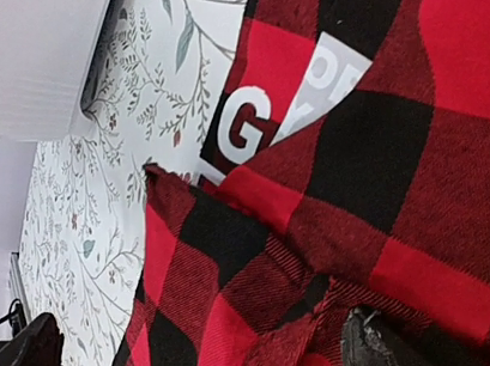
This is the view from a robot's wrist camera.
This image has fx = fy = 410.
Along the gripper's pointing direction, the red-and-black buffalo-check long sleeve shirt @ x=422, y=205 lies ahead of the fingertips by 2 centimeters.
With respect to the gripper tips, the lateral displacement of the red-and-black buffalo-check long sleeve shirt is 6 centimeters to the right.
